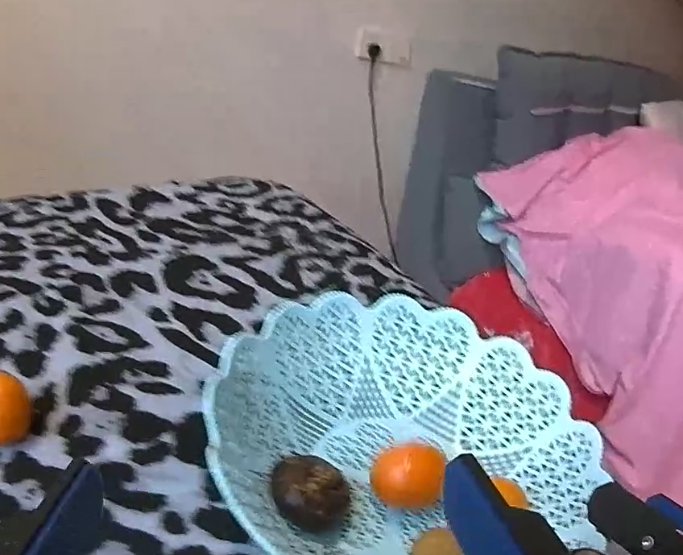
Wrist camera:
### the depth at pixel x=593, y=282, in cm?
105 centimeters

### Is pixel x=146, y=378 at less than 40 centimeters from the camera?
Yes

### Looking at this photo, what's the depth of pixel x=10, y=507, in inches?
7 inches

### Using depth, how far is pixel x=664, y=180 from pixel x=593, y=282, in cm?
39 centimeters

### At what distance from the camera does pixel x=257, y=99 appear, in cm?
120 centimeters

